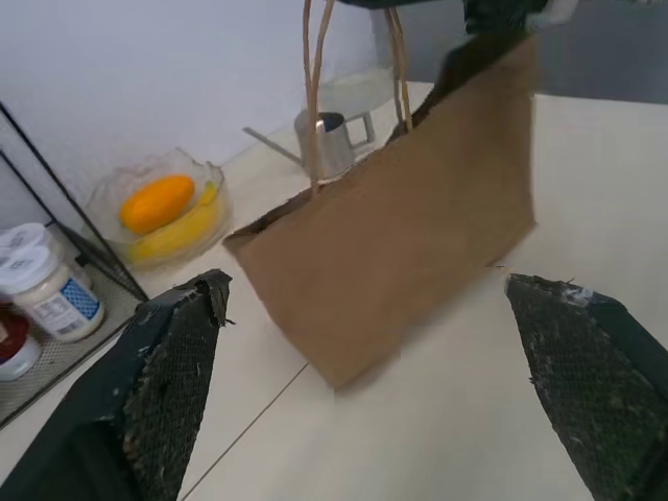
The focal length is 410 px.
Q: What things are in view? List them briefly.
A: Paper bag, metal jug, bowl of fruit, jars, rack, gripper fingers
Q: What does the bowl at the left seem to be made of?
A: It seems to be made of clear glass or plastic.
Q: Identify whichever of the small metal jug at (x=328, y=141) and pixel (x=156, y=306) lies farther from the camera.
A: The more distant is the small metal jug at (x=328, y=141).
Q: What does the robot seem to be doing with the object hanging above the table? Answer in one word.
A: Lifting
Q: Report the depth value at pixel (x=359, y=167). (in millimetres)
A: About 237 millimetres.
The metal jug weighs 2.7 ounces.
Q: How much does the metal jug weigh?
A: 2.7 ounces
